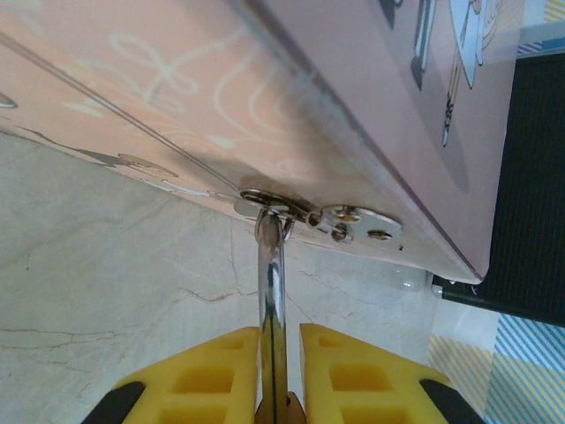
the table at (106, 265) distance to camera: 10.5 centimetres.
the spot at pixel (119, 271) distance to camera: 10.8 centimetres.
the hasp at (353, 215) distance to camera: 6.3 centimetres.
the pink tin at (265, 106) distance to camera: 3.7 centimetres.
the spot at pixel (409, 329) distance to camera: 39.3 centimetres.
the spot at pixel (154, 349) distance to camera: 12.2 centimetres.
